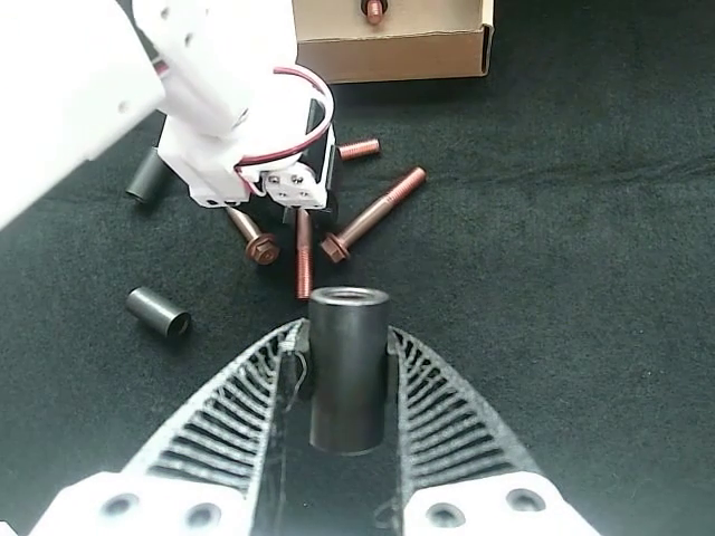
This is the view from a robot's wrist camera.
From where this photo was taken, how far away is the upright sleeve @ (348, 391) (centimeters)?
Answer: 11.9 cm.
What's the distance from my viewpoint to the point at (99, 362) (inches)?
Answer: 12.5 in.
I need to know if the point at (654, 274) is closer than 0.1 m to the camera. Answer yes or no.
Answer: No.
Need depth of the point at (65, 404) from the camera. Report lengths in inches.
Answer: 12.2 in.
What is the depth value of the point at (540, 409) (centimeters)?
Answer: 24.9 cm.
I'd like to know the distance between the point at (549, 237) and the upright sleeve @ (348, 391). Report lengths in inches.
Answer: 7.8 in.
